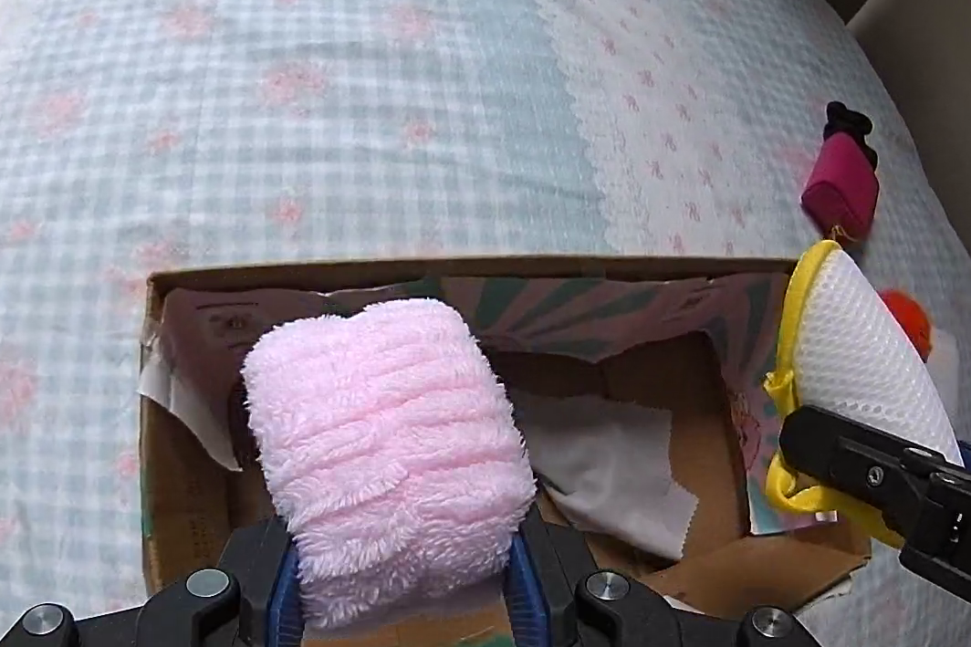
I'd like to know the width of the fluffy pink cloth @ <396, 469>. (Unit: cm)
I'd put it at 5.0 cm.
